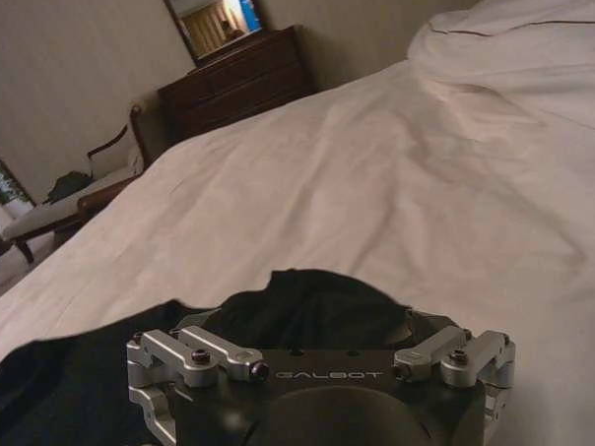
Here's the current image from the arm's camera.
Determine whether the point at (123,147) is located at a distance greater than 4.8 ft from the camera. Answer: yes
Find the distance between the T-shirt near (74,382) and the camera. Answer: The T-shirt near (74,382) appears at a camera distance of 1.4 ft.
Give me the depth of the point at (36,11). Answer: As far as I can tell, the point at (36,11) is 10.0 ft from the camera.
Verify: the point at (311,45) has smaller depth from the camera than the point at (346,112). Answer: no
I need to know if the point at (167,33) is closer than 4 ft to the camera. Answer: no
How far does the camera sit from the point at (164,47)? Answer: The range from the camera to the point at (164,47) is 10.3 ft.
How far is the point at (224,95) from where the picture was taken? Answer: Looking through the camera, the point at (224,95) is about 9.4 ft away.
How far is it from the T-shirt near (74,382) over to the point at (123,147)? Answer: The distance separating the T-shirt near (74,382) and the point at (123,147) is roughly 11.4 ft.
